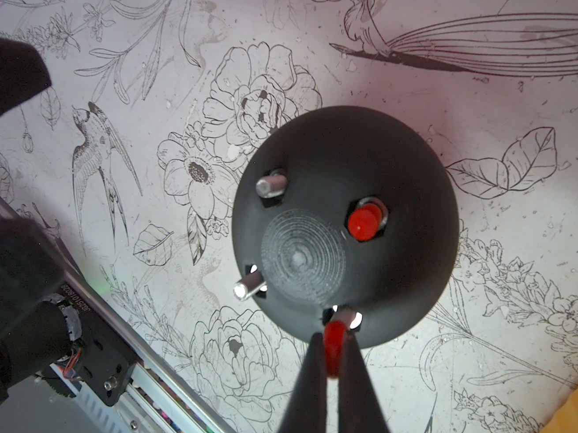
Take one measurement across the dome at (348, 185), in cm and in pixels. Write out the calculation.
Actual size ≈ 8.1 cm
Edge pixels: (338, 306), (356, 106)
Size in pixels = sqrt((356 - 338)^2 + (306 - 106)^2) = 201 px
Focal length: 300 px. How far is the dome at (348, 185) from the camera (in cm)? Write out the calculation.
Distance from the camera = focal length * actual size / size in pixels = 300 * 8.1 / 201 = 12.1 cm
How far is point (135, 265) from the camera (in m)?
0.307
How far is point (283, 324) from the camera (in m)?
0.127
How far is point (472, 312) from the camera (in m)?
0.207
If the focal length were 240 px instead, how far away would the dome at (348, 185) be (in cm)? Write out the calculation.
Distance from the camera = focal length * actual size / size in pixels = 240 * 8.1 / 201 = 9.7 cm
